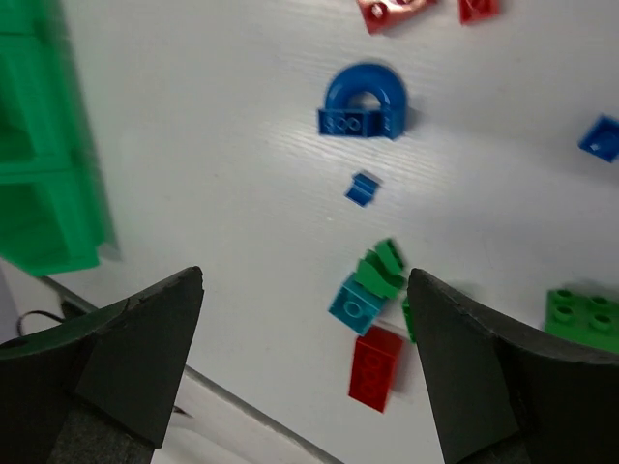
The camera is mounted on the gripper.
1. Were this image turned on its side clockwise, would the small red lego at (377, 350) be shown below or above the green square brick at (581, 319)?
above
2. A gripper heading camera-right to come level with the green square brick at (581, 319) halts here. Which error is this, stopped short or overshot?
stopped short
